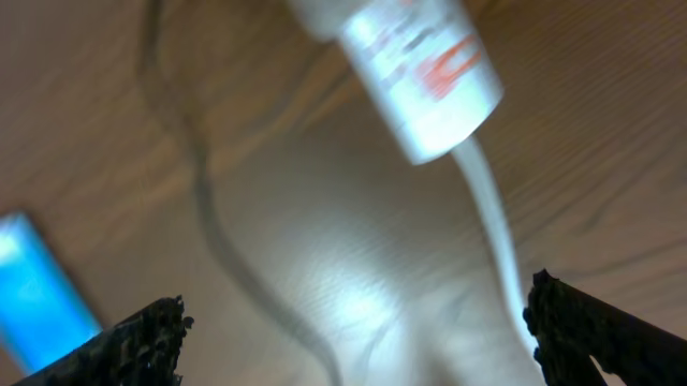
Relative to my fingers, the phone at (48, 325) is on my left.
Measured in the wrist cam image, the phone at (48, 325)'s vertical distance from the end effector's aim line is 15.2 cm down.
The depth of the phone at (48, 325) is 29.1 cm.
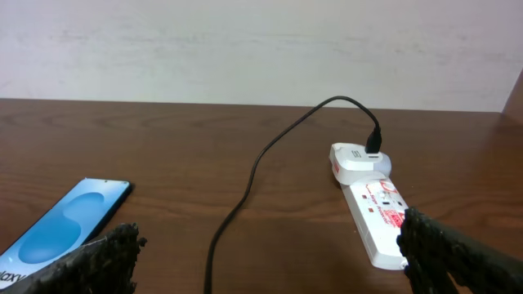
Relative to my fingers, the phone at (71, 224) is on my left.
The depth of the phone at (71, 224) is 29.6 cm.
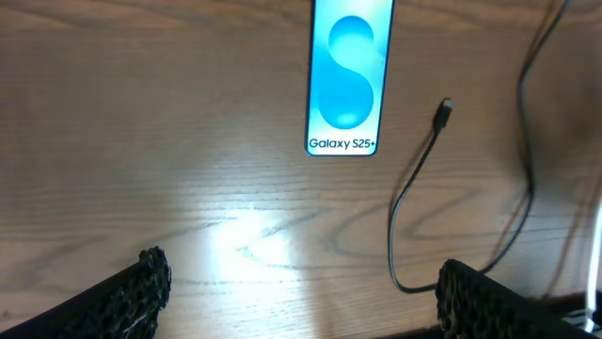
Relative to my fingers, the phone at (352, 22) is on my right.
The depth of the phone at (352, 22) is 27.5 cm.
